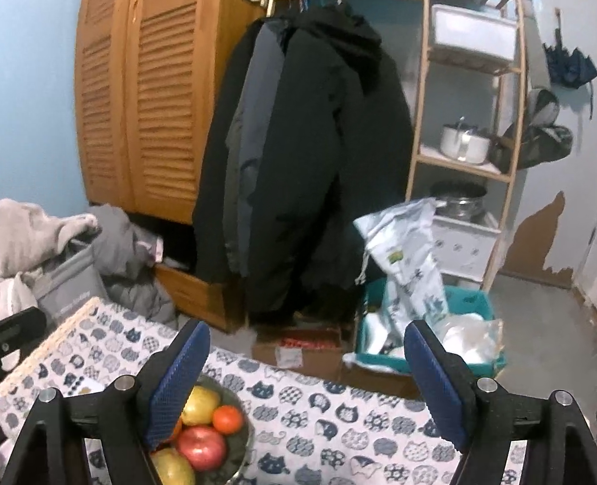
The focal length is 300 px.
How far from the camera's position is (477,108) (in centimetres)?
82.3

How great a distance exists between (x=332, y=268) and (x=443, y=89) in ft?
2.42

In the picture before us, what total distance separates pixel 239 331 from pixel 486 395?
1080 millimetres

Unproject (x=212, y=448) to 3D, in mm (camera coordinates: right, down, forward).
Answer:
(-118, 274, 315)

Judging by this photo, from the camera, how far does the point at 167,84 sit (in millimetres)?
700

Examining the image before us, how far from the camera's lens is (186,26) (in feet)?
1.98

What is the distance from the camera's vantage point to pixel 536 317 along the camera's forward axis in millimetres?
1121

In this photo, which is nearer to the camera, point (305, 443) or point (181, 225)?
point (305, 443)

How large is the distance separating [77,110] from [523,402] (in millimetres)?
1415

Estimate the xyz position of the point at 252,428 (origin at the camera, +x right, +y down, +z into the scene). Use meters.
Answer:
(-0.074, 0.290, 0.396)

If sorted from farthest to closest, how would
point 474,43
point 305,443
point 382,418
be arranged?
point 474,43 > point 382,418 > point 305,443

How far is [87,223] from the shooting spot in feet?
2.38

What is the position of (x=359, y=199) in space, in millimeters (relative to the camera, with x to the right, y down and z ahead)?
(135, -95, 641)

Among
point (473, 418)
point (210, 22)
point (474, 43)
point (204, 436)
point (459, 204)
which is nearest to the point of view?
point (473, 418)

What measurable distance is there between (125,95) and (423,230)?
3.214 ft

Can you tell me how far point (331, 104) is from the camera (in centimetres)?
58.9

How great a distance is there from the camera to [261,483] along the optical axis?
302 millimetres

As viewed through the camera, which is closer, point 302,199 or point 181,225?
point 302,199

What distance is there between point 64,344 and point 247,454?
18.44 inches

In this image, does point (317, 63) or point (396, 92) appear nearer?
point (317, 63)

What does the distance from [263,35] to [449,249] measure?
28.91 inches

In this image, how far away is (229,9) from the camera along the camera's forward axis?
1.922 ft

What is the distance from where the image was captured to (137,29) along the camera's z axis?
0.65 meters
